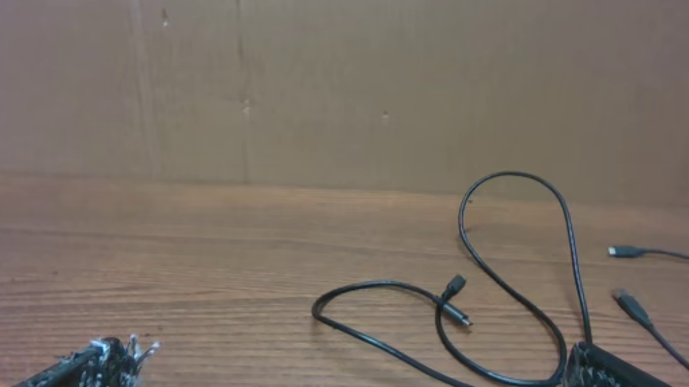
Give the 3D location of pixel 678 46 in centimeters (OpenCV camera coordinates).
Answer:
(42.1, -18.5, 53.8)

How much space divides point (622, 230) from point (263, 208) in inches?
18.03

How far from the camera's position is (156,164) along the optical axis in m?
0.65

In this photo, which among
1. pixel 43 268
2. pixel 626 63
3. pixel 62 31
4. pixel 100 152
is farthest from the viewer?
pixel 100 152

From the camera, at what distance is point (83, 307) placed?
0.39 meters

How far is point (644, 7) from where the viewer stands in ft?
1.72

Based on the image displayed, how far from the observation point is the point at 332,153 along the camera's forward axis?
62.4cm

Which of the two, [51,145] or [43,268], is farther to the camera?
[51,145]

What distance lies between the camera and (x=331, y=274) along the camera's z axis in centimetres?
44.2

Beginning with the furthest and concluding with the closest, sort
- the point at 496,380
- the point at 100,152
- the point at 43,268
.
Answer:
the point at 100,152 > the point at 43,268 > the point at 496,380

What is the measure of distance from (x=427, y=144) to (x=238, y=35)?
0.954 ft

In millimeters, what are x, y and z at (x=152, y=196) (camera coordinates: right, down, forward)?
(-264, 5, 605)

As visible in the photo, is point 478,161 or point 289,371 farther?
point 478,161

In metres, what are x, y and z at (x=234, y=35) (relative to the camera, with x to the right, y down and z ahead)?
(-0.143, -0.205, 0.575)

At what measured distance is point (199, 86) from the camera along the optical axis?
602mm

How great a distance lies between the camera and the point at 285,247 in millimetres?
487

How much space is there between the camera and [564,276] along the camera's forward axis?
445 mm

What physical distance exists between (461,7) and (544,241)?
303 millimetres

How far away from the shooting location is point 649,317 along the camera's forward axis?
38.6 centimetres

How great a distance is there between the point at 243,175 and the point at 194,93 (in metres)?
0.13

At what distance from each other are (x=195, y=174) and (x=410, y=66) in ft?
1.13

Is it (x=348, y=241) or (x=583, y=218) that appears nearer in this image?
(x=348, y=241)

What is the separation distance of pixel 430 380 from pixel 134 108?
535 mm
